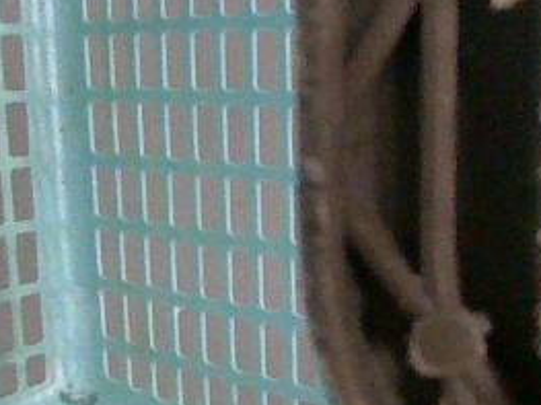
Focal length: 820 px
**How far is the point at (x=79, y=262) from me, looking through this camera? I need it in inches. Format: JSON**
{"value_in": 14.6}

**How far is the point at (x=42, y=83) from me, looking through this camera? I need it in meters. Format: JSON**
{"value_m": 0.355}

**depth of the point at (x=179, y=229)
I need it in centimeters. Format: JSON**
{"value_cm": 32.7}

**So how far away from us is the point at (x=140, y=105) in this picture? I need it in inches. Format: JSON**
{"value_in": 13.0}

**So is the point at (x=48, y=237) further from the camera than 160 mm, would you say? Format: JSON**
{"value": true}

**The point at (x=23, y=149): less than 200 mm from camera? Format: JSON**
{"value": false}

